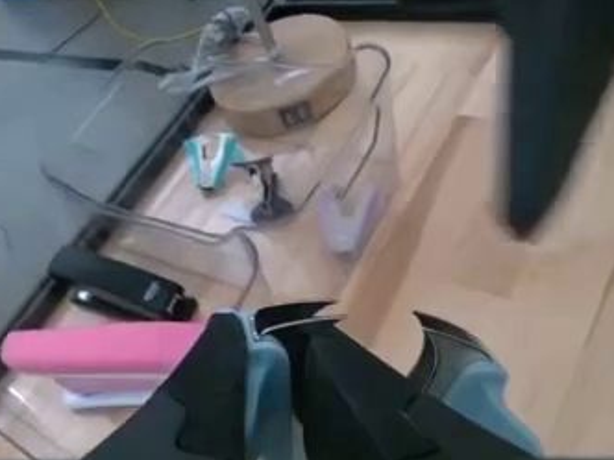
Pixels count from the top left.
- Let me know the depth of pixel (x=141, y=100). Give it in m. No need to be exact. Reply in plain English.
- Maybe 0.66 m.
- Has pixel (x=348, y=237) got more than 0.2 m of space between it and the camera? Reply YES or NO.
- YES
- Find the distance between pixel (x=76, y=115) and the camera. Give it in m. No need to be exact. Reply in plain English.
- It's about 2.57 m away.
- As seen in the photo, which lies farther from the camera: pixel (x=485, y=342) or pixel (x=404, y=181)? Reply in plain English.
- Pixel (x=404, y=181).
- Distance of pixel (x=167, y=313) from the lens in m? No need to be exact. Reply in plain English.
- I'd say 0.43 m.
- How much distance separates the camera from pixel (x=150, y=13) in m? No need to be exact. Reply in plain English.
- Around 3.01 m.
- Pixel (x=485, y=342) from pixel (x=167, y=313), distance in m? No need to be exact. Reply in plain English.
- Just about 0.22 m.
